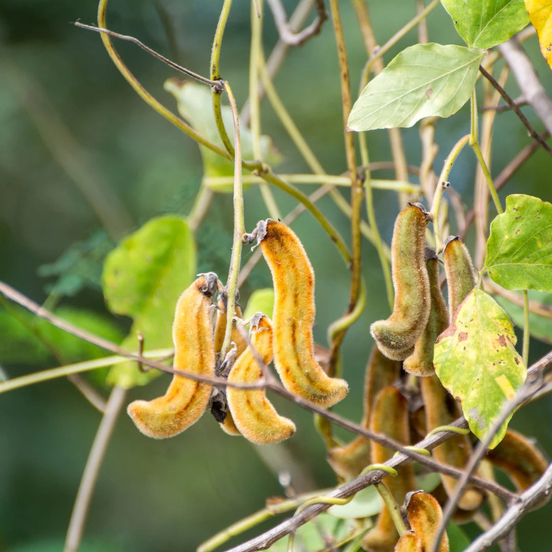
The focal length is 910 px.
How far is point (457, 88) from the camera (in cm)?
35.2
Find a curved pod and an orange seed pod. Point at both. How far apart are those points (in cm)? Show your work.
Curved pod: at (185, 360), depth ≈ 32.9 cm
Orange seed pod: at (296, 317), depth ≈ 33.2 cm
Offset in the image plane ≈ 4.3 cm
Depth offset = 33.2 − 32.9 = 0.3 cm
Total distance = √(offset in the image plane² + depth offset²) = √(4.3² + 0.3²) = 4.3 cm
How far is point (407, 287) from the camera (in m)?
0.346
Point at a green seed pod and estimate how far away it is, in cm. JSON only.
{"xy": [406, 286], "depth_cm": 34.6}
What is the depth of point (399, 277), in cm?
34.7
